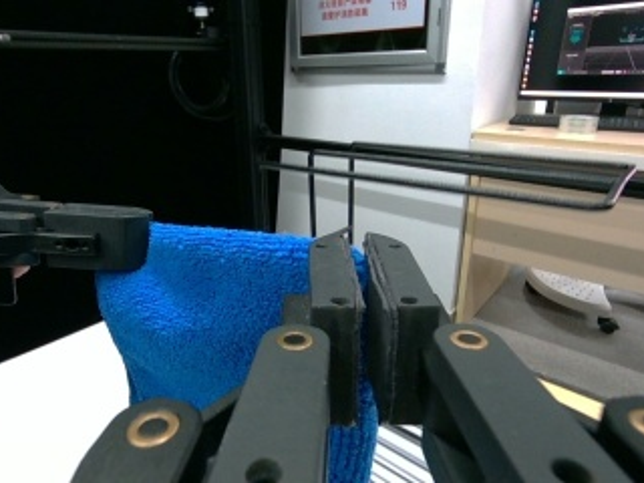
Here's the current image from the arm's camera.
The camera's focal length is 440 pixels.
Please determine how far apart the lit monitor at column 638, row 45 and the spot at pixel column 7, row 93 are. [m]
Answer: 1.85
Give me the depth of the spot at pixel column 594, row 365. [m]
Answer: 1.44
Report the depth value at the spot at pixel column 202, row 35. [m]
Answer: 1.45
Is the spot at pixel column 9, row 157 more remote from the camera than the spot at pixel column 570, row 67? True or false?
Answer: false
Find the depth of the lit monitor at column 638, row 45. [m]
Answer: 1.39
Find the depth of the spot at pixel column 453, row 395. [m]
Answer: 0.06
